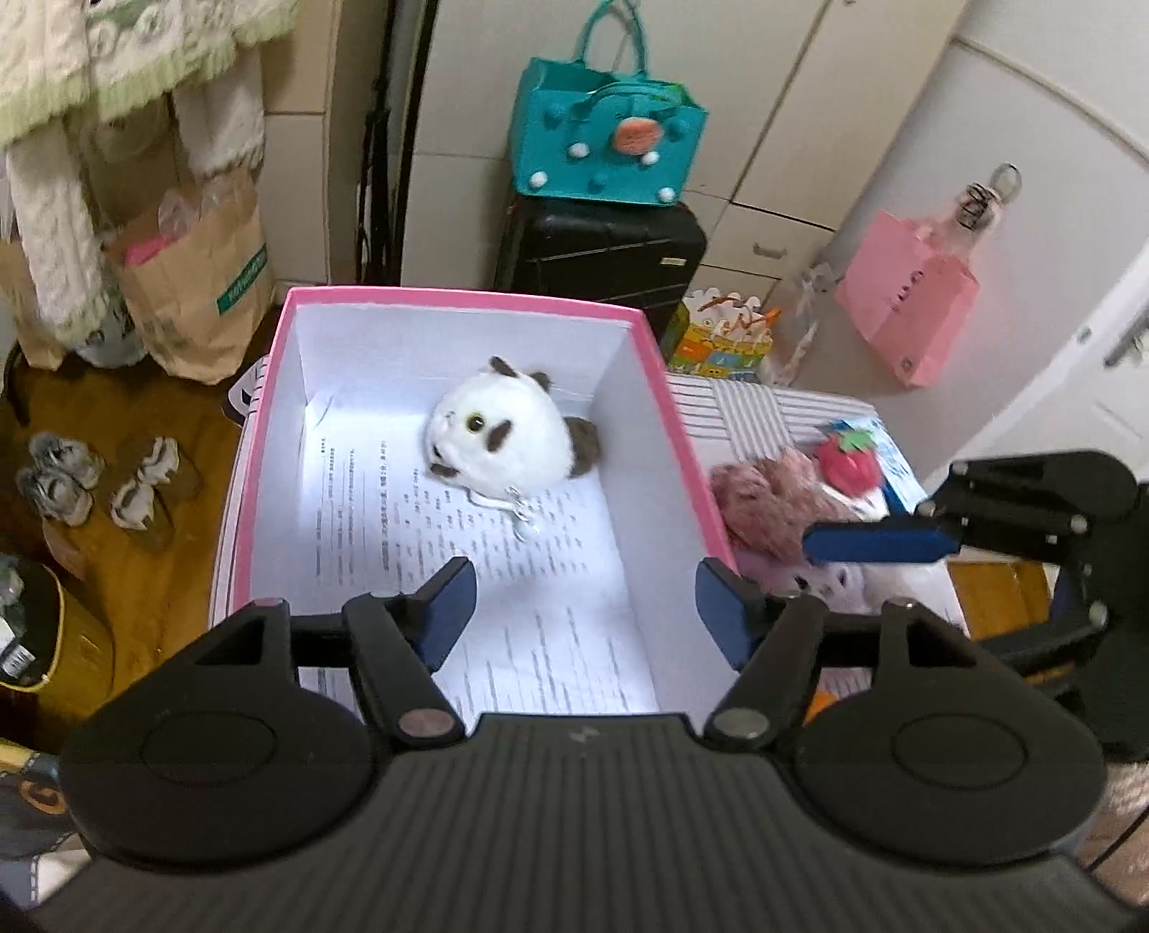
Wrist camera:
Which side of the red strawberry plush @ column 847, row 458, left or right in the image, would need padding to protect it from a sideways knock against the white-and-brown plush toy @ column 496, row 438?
Left.
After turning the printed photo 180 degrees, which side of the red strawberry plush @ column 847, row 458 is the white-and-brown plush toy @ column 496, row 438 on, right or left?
Right.
